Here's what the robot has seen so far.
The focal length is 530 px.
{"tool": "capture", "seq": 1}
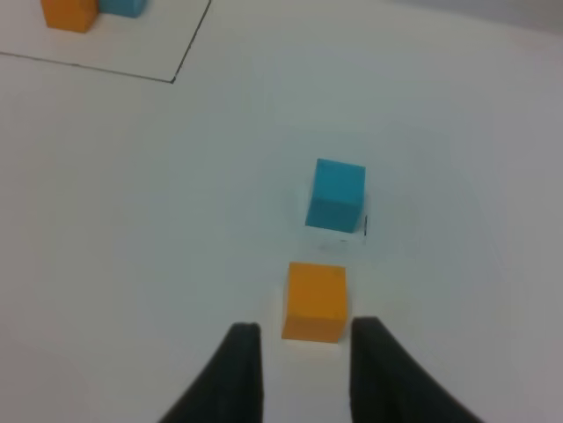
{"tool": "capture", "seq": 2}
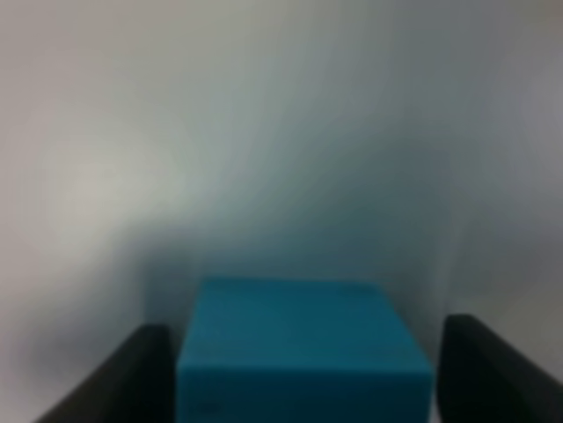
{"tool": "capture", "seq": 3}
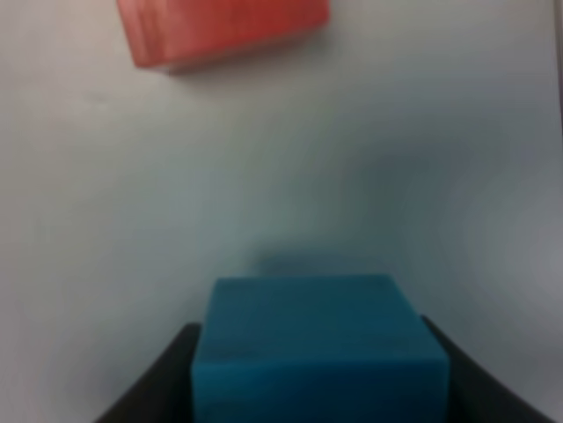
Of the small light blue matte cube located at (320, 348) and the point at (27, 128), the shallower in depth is the small light blue matte cube located at (320, 348).
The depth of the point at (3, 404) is 0.154 m.
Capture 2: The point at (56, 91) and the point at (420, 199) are 0.080 m apart.
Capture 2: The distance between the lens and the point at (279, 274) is 0.124 m.
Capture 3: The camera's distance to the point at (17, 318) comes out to 0.149 m.
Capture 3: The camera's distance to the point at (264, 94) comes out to 0.146 m.
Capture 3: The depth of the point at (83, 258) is 0.148 m.
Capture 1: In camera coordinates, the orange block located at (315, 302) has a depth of 0.350 m.
